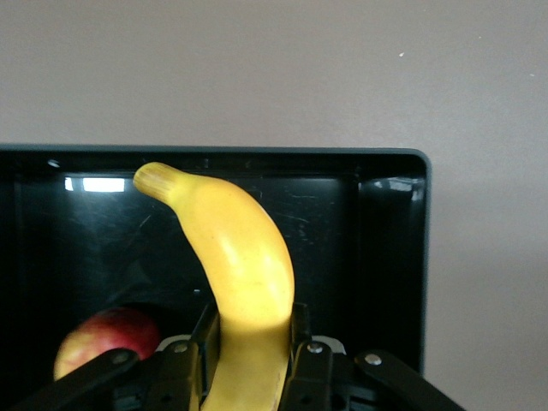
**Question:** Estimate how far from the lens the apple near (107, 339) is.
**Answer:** 23.3 cm

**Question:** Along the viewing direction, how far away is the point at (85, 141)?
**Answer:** 28.2 cm

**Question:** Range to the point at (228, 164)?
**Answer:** 26.8 cm

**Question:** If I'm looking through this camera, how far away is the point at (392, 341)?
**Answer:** 26.4 cm

